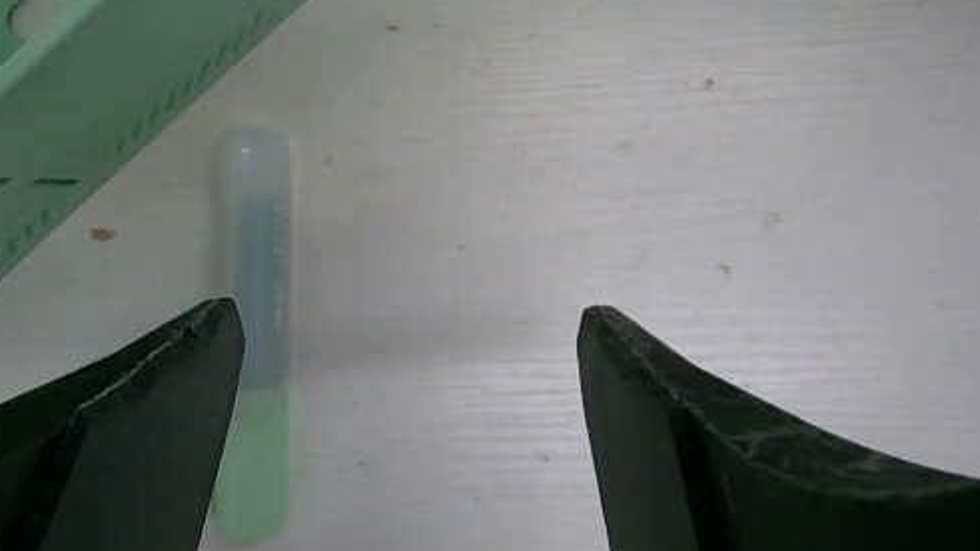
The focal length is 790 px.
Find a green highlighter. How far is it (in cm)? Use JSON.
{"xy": [252, 490], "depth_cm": 22.4}
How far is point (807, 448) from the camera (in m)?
0.080
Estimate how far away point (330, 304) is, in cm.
23.5
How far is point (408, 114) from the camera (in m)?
0.232
